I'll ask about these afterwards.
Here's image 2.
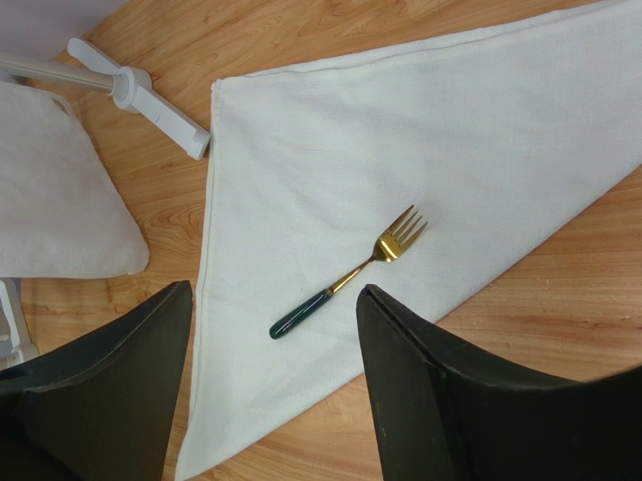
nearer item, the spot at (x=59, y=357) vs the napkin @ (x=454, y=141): The spot at (x=59, y=357)
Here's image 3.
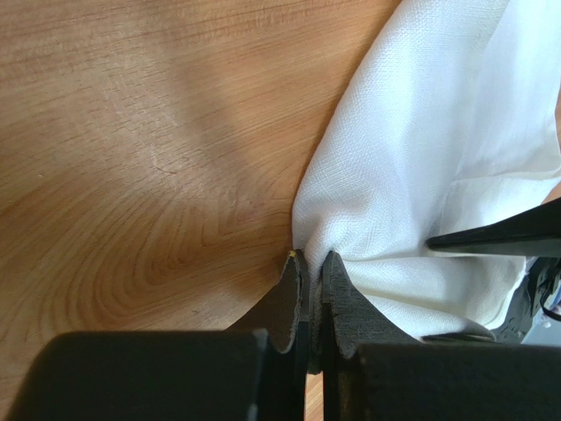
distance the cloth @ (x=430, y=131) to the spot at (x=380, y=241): 2.4 inches
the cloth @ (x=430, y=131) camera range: 7.0 inches
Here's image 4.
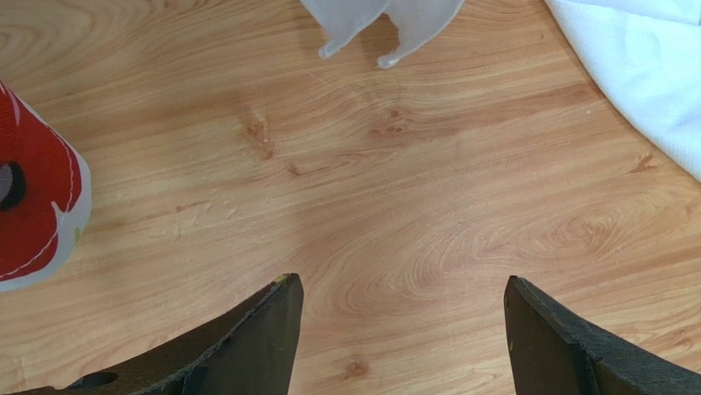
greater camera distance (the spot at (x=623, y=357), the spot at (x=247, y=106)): The spot at (x=247, y=106)
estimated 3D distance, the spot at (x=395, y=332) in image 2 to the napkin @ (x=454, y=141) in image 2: 10.8 inches
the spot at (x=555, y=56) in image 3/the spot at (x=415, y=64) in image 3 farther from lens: The spot at (x=555, y=56) in image 3
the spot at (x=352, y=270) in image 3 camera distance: 6.2 inches
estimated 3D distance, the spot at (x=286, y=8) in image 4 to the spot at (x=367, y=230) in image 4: 6.1 inches
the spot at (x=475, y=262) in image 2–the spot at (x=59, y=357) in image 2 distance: 11.9 inches
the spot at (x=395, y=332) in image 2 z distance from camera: 3.9 inches
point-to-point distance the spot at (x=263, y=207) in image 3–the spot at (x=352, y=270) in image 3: 1.9 inches
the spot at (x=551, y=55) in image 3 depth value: 9.4 inches
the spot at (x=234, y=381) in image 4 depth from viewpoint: 3.6 inches
